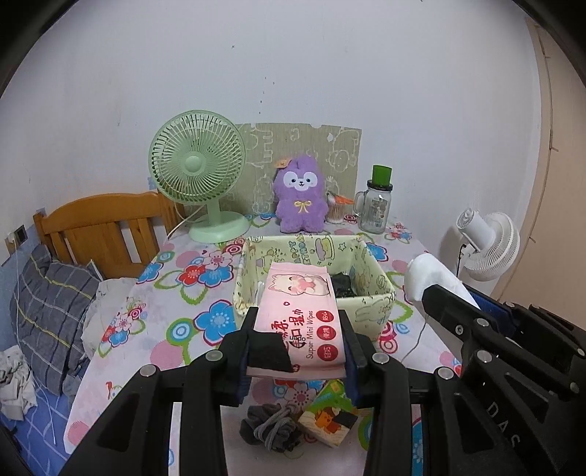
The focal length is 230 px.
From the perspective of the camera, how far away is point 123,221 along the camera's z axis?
0.657 m

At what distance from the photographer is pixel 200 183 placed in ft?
1.414

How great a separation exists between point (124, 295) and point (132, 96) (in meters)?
0.628

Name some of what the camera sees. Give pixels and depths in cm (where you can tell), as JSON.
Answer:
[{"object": "purple plush toy", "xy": [301, 200], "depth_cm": 57.3}, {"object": "cotton swab pot", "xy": [336, 211], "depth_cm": 63.9}, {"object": "green lid", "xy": [382, 175], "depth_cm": 53.5}, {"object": "white fan", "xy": [489, 245]}, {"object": "grey scrunchy cloth", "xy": [271, 427], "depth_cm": 17.7}, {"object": "pale yellow fabric bin", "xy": [370, 302], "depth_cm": 25.3}]

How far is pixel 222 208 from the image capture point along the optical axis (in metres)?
0.699

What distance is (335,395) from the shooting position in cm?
21.7

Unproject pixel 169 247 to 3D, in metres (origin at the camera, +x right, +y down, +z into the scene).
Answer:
(-0.328, -0.022, 0.525)

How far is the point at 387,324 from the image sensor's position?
0.339m

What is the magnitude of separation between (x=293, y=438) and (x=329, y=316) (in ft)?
0.543

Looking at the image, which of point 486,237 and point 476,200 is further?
point 476,200

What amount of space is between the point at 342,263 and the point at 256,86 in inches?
21.38

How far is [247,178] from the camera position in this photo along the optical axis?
2.150 feet

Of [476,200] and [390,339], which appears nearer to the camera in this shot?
[390,339]

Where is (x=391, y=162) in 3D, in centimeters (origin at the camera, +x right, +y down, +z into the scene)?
(31.7, -31.1, 65.0)

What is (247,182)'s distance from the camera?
26.02 inches

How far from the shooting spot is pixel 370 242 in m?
0.569

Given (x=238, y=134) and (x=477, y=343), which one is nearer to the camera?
(x=477, y=343)

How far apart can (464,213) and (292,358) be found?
2.849 ft
